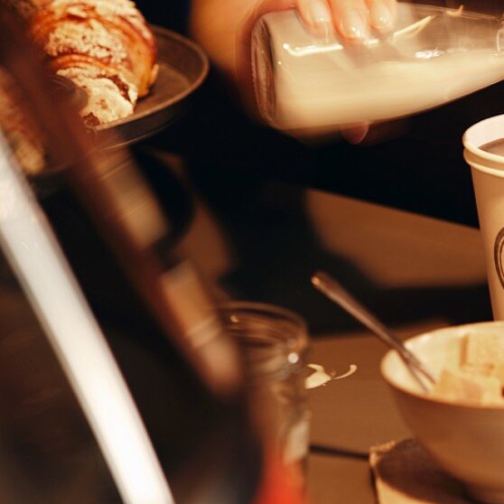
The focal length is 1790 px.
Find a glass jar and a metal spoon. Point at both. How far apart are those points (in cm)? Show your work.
Glass jar: at (274, 371), depth ≈ 73.8 cm
Metal spoon: at (372, 326), depth ≈ 80.4 cm
Gap across the image ≈ 4.5 cm
Depth gap = 80.4 - 73.8 = 6.6 cm
Total distance = √(gap across the image² + depth gap²) = √(4.5² + 6.6²) = 8.0 cm
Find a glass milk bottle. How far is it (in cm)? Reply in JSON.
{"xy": [400, 60], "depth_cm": 90.7}
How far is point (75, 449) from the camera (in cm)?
49.8
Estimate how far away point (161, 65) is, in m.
1.303
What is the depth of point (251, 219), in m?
1.167
